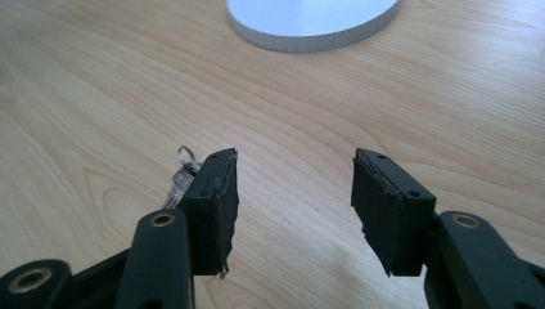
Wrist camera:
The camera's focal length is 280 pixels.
Question: Check which of the spot at 165,90 and the keys at 181,174 is farther from the camera.
Answer: The spot at 165,90.

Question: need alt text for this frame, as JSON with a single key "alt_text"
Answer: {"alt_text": "Open black two-finger gripper over a pale wood-grain surface, with keys by the left finger and a round white object at the top edge"}

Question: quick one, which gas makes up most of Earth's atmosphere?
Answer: Nitrogen

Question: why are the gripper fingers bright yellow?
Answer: They aren't yellow, the gripper fingers are black.

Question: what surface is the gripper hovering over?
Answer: A light, wood-grain tabletop.

Question: Not the pixel distance, the real one: how far is the keys at 181,174 from the spot at 165,90 in centimeters? Round it.
Answer: 9cm.

Question: What is the Euclidean distance between the spot at 50,211 and the spot at 179,196 in centimeters? Round it.
Answer: 9cm.

